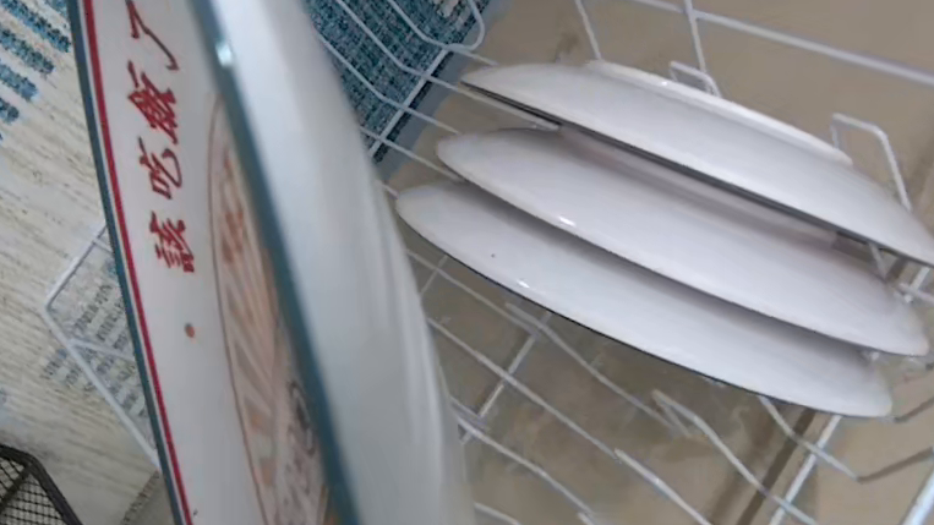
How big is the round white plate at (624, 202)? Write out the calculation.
True span ~ 16.2 cm
Edge pixels: (461, 136), (922, 326)
Apparent span = sqrt((922 - 461)**2 + (326 - 136)**2) = 499 px
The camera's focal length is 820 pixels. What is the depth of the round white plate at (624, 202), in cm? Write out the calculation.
Depth = focal length * true span / apparent span = 820 * 16.2 / 499 = 26.6 cm
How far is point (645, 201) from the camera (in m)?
0.243
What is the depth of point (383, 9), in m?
0.570
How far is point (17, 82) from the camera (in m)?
0.436
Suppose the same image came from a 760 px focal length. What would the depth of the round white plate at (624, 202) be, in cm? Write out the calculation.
Depth = focal length * true span / apparent span = 760 * 16.2 / 499 = 24.7 cm
